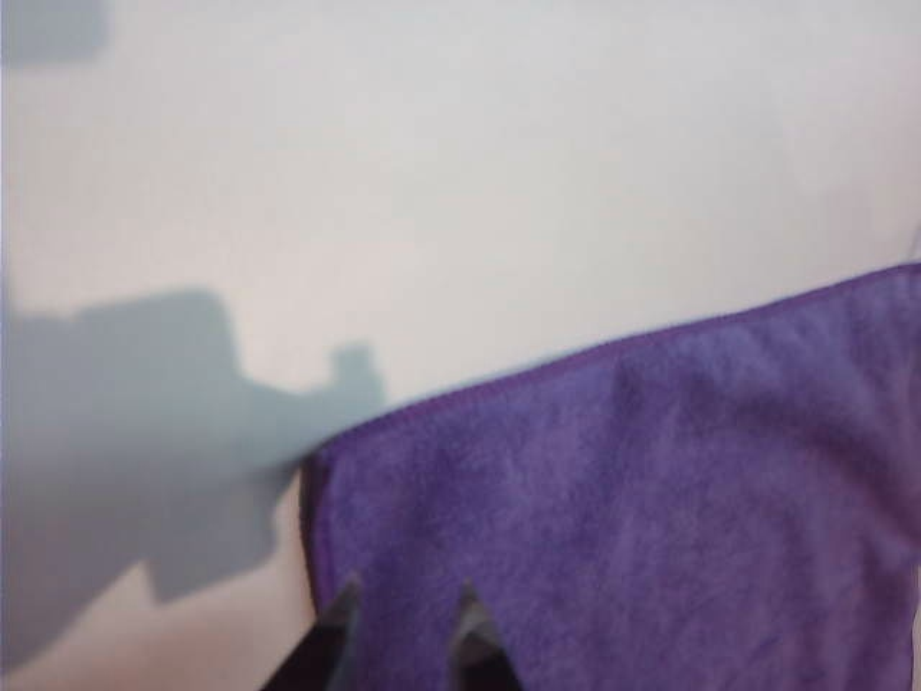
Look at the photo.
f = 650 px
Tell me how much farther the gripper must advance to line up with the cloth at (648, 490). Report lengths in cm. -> Approx. 9.5 cm.
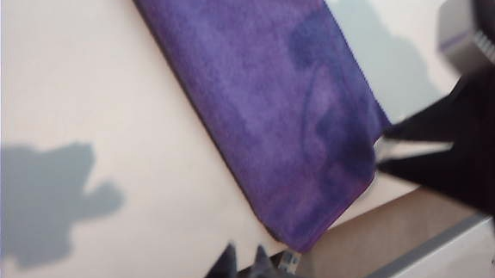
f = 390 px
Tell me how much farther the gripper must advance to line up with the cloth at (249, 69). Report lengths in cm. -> Approx. 20.0 cm.
